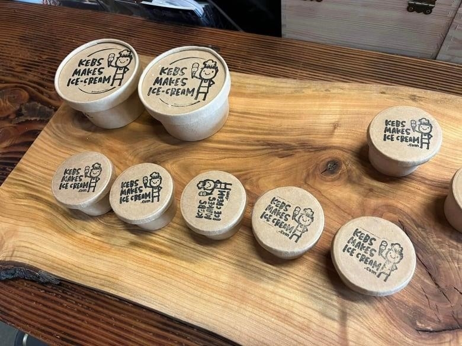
- the small ice cream tub seen at column 188, row 91 width (real): 4.6 inches
- depth of the small ice cream tub seen at column 188, row 91: 29.2 inches
